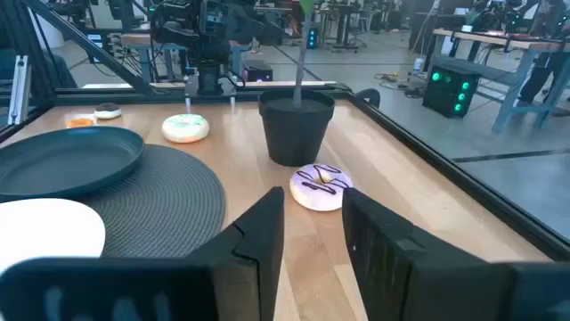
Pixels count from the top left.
**Question:** You're trying to reach the pink donut at (319,182). Move left or right?
**Answer:** Right

**Question:** how far ahead of the gripper tips is the pink donut at (319,182) along its axis
**Answer:** ~9.7 inches

